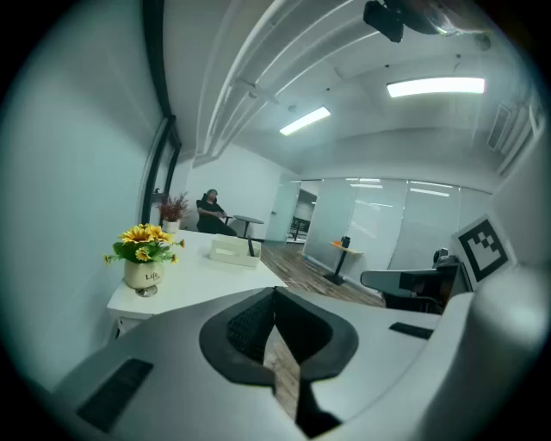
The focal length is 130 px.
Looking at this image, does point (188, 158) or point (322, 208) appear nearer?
point (188, 158)

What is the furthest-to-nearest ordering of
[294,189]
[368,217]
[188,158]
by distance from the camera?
1. [294,189]
2. [368,217]
3. [188,158]

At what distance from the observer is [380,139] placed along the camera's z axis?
216.6cm

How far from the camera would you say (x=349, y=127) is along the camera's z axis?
2317mm

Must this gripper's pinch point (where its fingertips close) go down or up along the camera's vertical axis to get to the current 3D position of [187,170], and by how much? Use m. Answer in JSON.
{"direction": "up", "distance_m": 0.918}

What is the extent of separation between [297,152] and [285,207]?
6.445ft

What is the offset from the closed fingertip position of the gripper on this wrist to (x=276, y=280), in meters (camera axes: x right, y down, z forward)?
(-0.002, 0.221, 0.455)

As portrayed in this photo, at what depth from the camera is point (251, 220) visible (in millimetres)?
3230

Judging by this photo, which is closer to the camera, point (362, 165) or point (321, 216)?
point (362, 165)

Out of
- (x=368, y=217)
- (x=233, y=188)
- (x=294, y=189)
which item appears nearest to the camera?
(x=368, y=217)

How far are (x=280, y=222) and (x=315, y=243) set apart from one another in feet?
4.421

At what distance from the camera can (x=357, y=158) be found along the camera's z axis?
2.671 meters

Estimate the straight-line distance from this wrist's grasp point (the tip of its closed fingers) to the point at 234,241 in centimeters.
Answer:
65.5

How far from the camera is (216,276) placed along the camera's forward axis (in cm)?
46.5

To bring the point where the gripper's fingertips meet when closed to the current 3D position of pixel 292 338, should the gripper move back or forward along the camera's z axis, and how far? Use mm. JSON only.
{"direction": "back", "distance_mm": 35}

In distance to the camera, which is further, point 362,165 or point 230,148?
point 230,148

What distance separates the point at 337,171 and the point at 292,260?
102.94 inches

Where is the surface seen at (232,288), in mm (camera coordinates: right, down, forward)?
(-153, 246, 424)

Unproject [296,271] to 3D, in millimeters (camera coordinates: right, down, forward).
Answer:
(444, 1072, 2600)

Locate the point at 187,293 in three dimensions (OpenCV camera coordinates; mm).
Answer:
(-269, 223, 323)

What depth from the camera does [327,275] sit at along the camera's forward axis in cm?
265.4

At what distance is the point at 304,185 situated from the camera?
4.413 meters

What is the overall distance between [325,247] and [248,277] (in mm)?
3129

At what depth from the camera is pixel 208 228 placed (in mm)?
2201

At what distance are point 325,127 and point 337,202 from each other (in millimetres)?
1910

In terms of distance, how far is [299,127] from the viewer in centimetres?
231.4

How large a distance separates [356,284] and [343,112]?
3.596m
